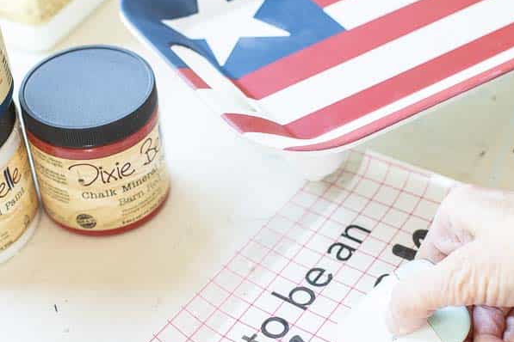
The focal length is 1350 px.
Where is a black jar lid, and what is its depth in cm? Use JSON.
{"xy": [89, 96], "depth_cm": 70.5}
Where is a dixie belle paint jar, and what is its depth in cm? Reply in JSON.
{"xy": [95, 139], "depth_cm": 68.6}
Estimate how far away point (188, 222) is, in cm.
75.7
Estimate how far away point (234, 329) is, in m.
0.695
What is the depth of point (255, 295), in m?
0.711
